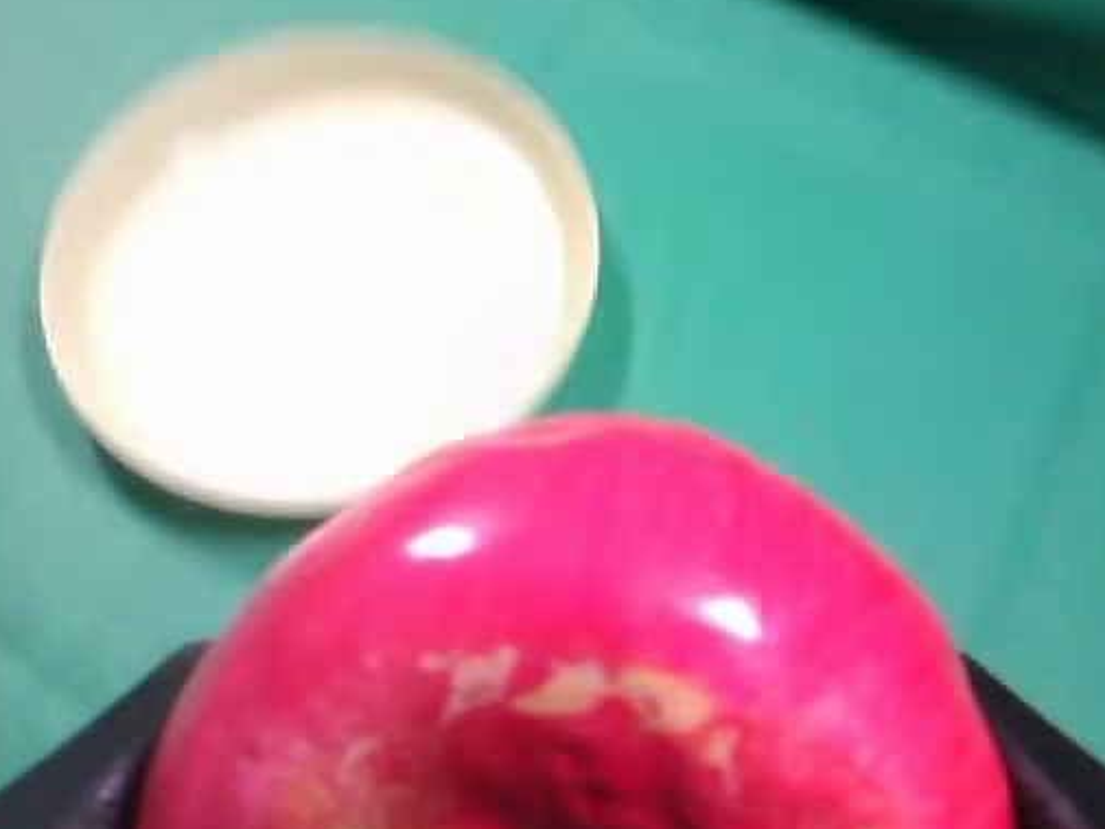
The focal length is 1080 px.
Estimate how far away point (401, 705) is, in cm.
7.5
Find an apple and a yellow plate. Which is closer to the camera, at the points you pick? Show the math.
Apple: at (580, 705), depth ≈ 7.4 cm
Yellow plate: at (318, 267), depth ≈ 38.6 cm
Comparison: 7.4 < 38.6
Answer: apple
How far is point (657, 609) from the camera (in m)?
0.076
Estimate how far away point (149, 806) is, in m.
0.087
